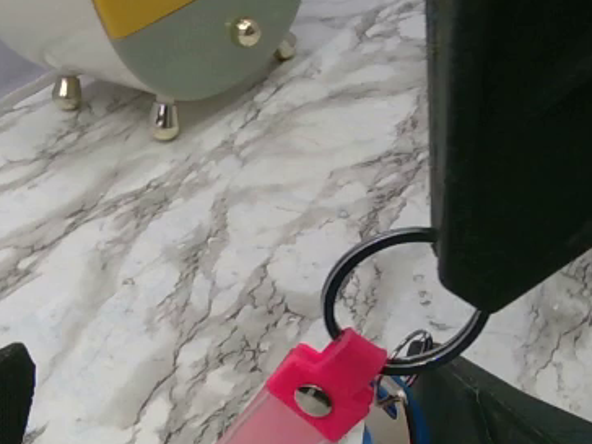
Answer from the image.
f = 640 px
marble table in view - Yes.
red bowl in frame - No.
distance camera to pixel [187, 262] - 379 millimetres.
